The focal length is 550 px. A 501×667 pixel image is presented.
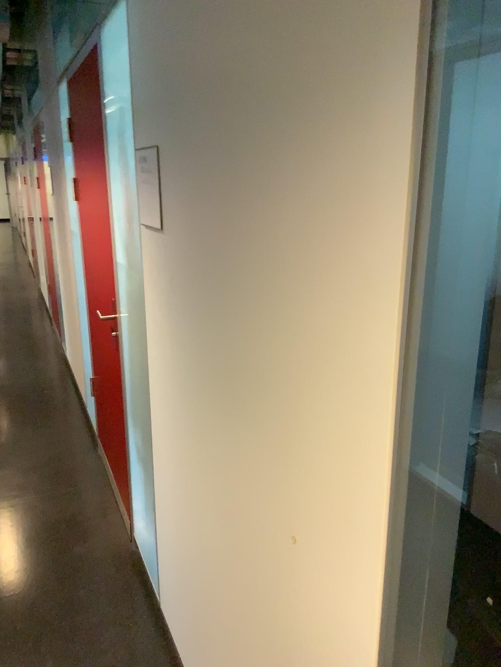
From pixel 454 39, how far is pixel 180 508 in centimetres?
146

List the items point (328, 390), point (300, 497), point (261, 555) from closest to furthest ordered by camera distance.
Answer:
1. point (328, 390)
2. point (300, 497)
3. point (261, 555)

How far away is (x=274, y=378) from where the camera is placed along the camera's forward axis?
91 centimetres

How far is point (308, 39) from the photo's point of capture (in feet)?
2.33

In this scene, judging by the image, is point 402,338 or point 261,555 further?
point 261,555

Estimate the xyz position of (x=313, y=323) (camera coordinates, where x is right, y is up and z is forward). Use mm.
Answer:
(89, 4, 775)

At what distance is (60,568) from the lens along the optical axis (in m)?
2.37

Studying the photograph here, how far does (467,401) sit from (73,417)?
3.60m

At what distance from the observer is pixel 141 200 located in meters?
1.70

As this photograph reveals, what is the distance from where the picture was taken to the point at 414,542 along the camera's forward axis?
0.67 meters

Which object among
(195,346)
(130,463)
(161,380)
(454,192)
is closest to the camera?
(454,192)

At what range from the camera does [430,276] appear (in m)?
0.57

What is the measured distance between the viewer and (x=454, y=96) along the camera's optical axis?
0.53 meters

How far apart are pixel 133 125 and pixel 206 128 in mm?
705

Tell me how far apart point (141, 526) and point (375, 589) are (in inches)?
71.3

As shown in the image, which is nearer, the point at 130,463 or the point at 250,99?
the point at 250,99

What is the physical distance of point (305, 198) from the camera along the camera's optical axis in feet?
2.48

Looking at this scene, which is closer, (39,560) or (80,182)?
(39,560)

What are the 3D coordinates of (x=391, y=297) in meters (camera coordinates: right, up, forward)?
(0.15, 0.03, 0.60)

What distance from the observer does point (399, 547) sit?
2.15 ft

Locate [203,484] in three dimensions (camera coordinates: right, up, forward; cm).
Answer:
(-12, -40, 139)

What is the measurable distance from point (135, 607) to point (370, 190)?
2058 mm

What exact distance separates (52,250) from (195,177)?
150 inches
